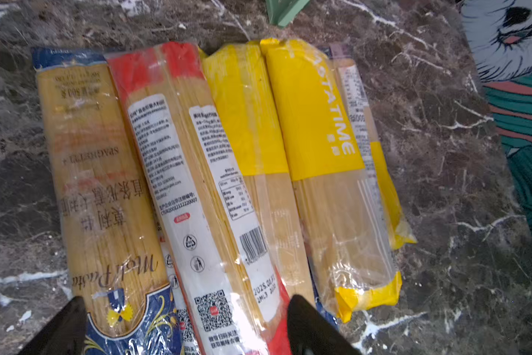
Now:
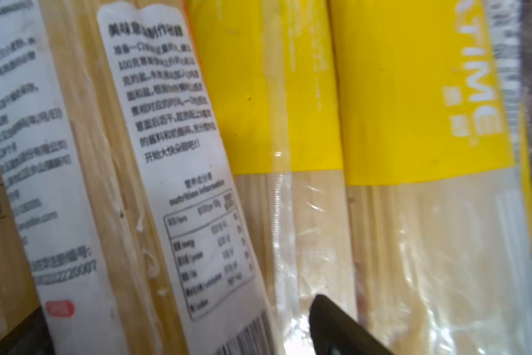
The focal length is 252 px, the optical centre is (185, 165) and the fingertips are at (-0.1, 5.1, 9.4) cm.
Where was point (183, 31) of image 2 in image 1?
[216, 114]
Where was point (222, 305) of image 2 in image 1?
[242, 217]
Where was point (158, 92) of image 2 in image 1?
[212, 137]
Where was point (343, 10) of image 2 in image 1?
[280, 102]
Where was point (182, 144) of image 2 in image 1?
[222, 156]
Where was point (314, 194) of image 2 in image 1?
[276, 184]
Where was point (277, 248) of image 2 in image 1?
[262, 211]
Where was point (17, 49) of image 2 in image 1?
[161, 123]
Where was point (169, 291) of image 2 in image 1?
[223, 209]
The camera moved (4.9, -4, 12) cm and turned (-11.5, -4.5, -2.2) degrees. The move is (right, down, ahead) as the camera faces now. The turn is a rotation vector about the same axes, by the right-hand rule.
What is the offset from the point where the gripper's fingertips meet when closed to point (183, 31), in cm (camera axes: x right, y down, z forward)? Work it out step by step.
Same point in image 1: (216, 114)
Lens distortion: small
Without the rotation = (216, 114) rotated by (11.5, 4.5, 2.2) degrees = (242, 59)
Disparity in x = 242 - 183 = 59 px
Pixels from centre = 242 - 185 = 57 px
Depth = (focal length · move right - pixels from centre · move ahead) / disparity = (252 · 4.9 - 57 · 12) / 59 = (1234.8 - 684) / 59 = 550.8 / 59 = 9.3 cm
Right of the camera ≈ -0.1 cm
Down from the camera ≈ -4.6 cm
From the fingertips = (right, down, depth) - fingertips = (-0.1, -4.6, 9.3) - (-0.1, 5.1, 9.4) = (0.0, -9.7, -0.1) cm
Would the fingertips close on that exact spot? no
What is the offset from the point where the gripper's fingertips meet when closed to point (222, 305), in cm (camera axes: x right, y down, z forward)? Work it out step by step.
Same point in image 1: (242, 217)
Lens distortion: small
Without the rotation = (242, 217) rotated by (11.5, 4.5, 2.2) degrees = (261, 169)
Disparity in y = 169 - 305 = -136 px
Pixels from centre = 169 - 165 = 4 px
Depth = (focal length · move down - pixels from centre · move ahead) / disparity = (252 · (-4) - 4 · 12) / (-136) = (-1008 - 48) / (-136) = -1056 / (-136) = 7.8 cm
Right of the camera ≈ 1.1 cm
Down from the camera ≈ 4.1 cm
From the fingertips = (right, down, depth) - fingertips = (1.1, 4.1, 7.8) - (-0.1, 5.1, 9.4) = (1.2, -1.0, -1.6) cm
Would the fingertips close on that exact spot? maybe
